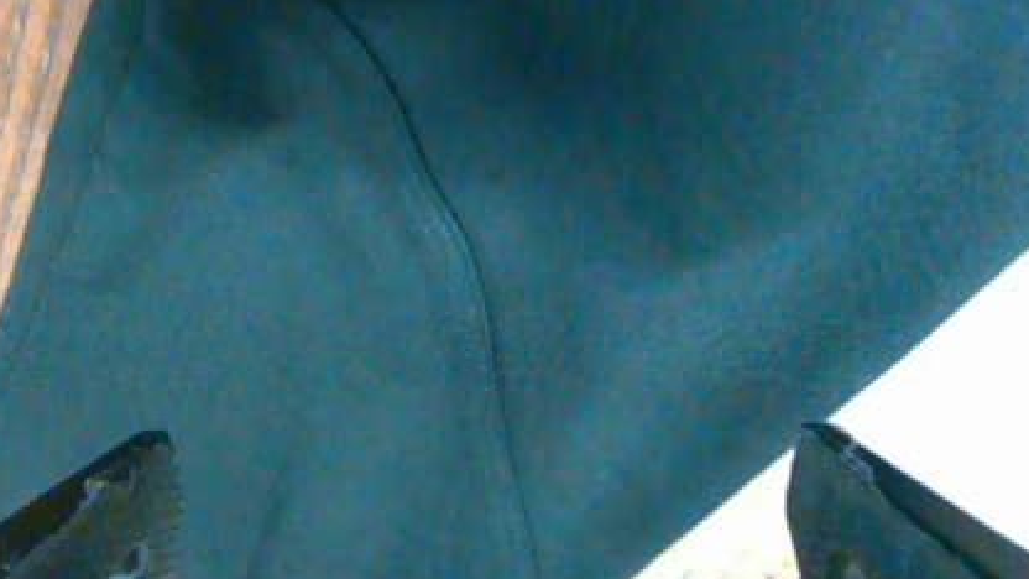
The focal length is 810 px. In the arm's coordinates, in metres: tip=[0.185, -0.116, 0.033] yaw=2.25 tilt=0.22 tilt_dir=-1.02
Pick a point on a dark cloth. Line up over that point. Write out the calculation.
Dark cloth: at (614, 68)
Where the gripper would land: (539, 297)
Gap right in the image ≈ 0.009 m
Gap up in the image ≈ 0.040 m
Image right, in the arm's axes = (cos(yaw), sin(yaw)) = (cos(2.25), sin(2.25)) = (-0.628, 0.778)
Image up, in the arm's axes = (-sin(yaw), cos(yaw)) = (-0.778, -0.628)
Move = gap right × image right + gap up × image up = 0.009 × (-0.628, 0.778) + 0.040 × (-0.778, -0.628) = (-0.037, -0.018) m
Target = tip + move = (0.185, -0.116) + (-0.037, -0.018) = (0.148, -0.134) m
Length of the move = √((-0.037)² + (-0.018)²) = 0.041 m
Lined up to begin with (within 0.02 m)? 0.041 ≥ 0.02, so no
